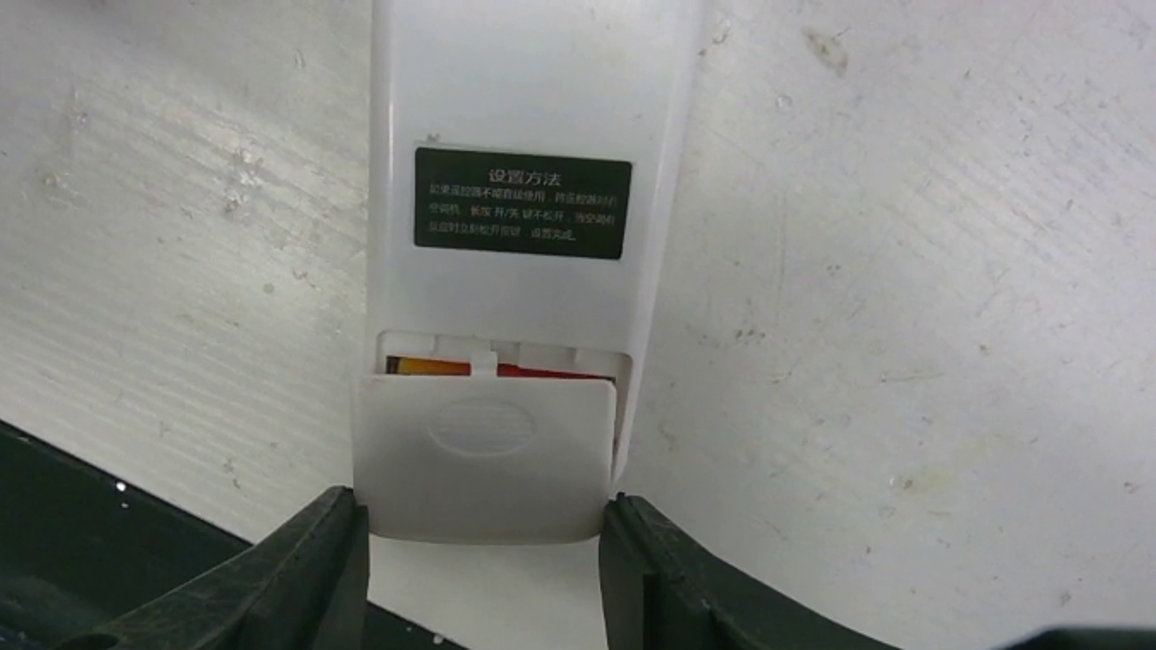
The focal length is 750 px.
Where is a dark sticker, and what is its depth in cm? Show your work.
Position in the image: (527, 204)
Edge pixels: (416, 196), (626, 210)
Apparent size = √((626 - 416)² + (210 - 196)²) = 210 px
True size ≈ 3.7 cm
Distance = focal length · true size / apparent size = 750 · 3.7 / 210 = 13.2 cm
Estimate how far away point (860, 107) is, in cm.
13.7
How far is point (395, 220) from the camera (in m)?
0.132
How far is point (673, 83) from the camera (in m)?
0.121
